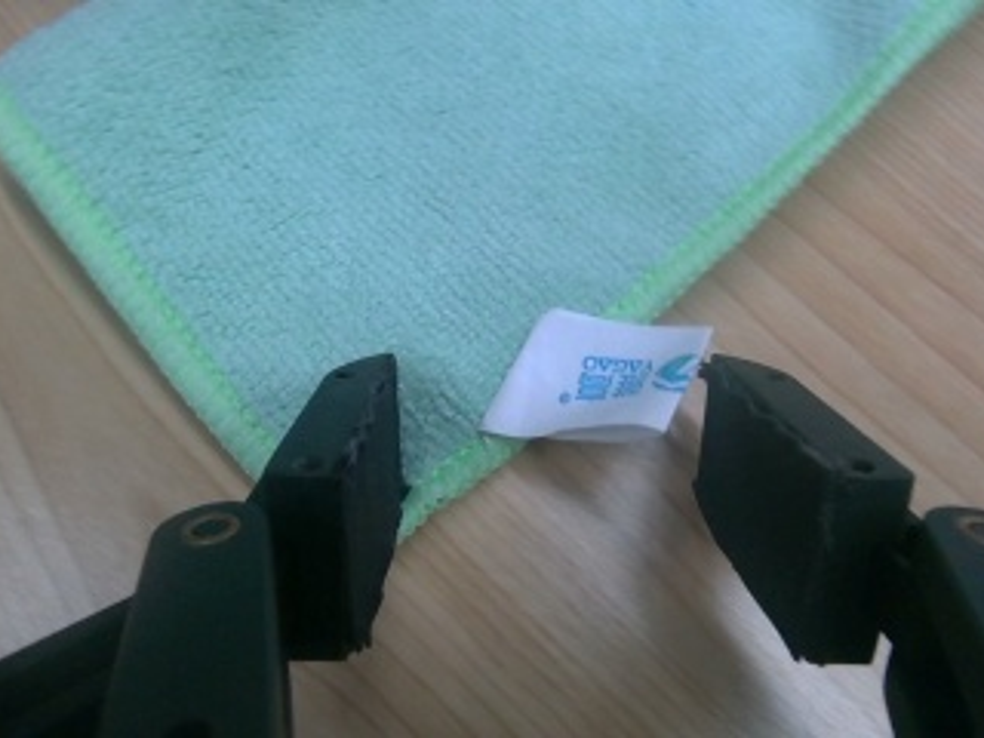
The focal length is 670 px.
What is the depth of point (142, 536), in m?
0.109
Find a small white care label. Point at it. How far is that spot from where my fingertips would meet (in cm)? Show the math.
Where the fingertips would meet: at (546, 407), depth ≈ 11.2 cm
Small white care label: at (601, 373), depth ≈ 9.2 cm
Forward = object depth − fingertip depth = 9.2 − 11.2 = -2.0 cm
Right of the fingertips ≈ 0.6 cm
Down from the fingertips ≈ -0.6 cm
Straight-line distance = √(forward² + right² + down²) = √((-2.0)² + 0.6² + (-0.6)²) = 2.2 cm
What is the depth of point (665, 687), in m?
0.100
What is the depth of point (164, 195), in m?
0.111
